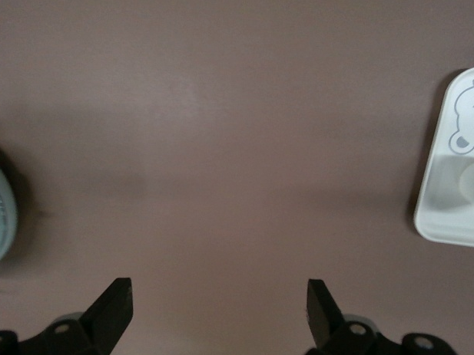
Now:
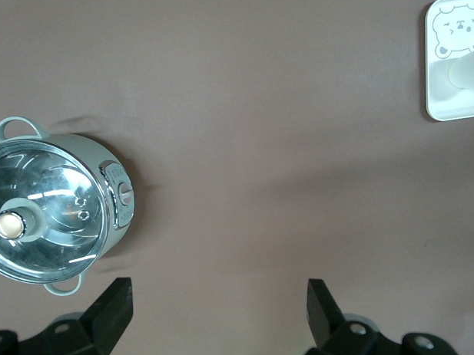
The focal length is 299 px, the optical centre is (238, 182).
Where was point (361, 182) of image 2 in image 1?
[299, 283]
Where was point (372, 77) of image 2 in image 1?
[347, 153]
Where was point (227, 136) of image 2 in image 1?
[139, 179]
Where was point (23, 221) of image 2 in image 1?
out of view
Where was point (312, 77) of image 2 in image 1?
[263, 132]
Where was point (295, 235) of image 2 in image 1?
[202, 319]
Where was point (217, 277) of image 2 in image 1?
hidden
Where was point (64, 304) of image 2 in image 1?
out of view
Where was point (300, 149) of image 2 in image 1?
[229, 220]
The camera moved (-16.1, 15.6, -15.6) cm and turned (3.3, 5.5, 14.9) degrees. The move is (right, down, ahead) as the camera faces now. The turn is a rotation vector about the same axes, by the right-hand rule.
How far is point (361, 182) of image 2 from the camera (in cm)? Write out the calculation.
Match in image 1: (299, 283)
Lens distortion: small
Corrected for the turn = (299, 283) rotated by (-3.3, -5.5, -14.9) degrees = (297, 285)
Shift in y = 285 - 182 = 103 px
Pixels from centre = 285 - 182 = 103 px
Depth = (focal length · move down - pixels from centre · move ahead) / shift = (299 · 15.6 - 103 · (-15.6)) / 103 = (4664.4 - (-1606.8)) / 103 = 6271.2 / 103 = 60.9 cm
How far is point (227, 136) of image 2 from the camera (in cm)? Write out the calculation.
Match in image 1: (139, 179)
Lens distortion: small
Corrected for the turn = (139, 179) rotated by (-3.3, -5.5, -14.9) degrees = (111, 227)
Shift in x = 111 - 227 = -116 px
Pixels from centre = 111 - 238 = -127 px
Depth = (focal length · move right - pixels from centre · move ahead) / shift = (299 · (-16.1) - (-127) · (-15.6)) / (-116) = (-4813.9 - 1981.2) / (-116) = -6795.1 / (-116) = 58.6 cm
